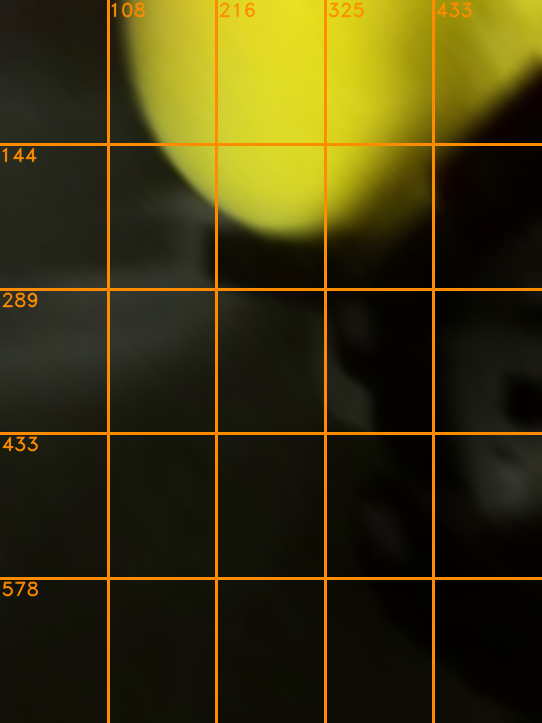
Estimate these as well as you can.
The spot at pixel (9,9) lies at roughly 0.150 meters from the camera.
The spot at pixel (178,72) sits 0.131 meters from the camera.
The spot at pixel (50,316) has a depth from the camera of 0.166 meters.
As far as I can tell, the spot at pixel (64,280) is 0.166 meters from the camera.
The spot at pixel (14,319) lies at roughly 0.164 meters from the camera.
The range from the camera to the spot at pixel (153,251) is 0.173 meters.
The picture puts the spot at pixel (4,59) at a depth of 0.152 meters.
